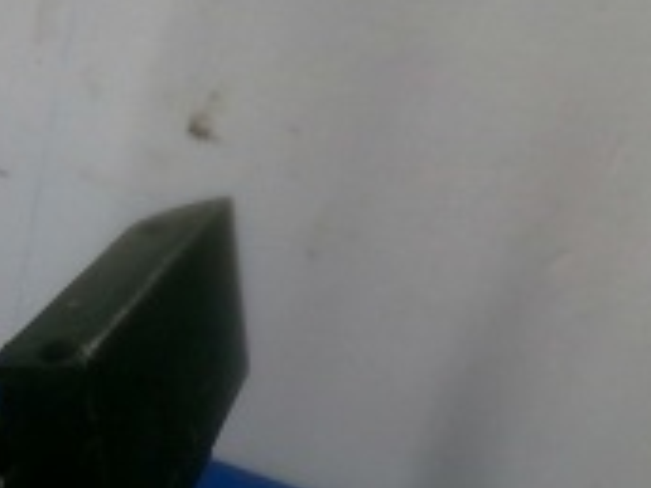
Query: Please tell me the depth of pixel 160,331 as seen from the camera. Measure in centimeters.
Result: Pixel 160,331 sits 8.6 centimetres from the camera.
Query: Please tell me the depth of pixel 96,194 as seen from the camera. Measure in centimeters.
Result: Pixel 96,194 sits 22.9 centimetres from the camera.
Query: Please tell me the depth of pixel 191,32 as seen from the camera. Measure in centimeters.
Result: Pixel 191,32 sits 21.5 centimetres from the camera.
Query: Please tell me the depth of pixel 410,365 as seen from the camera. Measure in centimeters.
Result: Pixel 410,365 sits 21.4 centimetres from the camera.
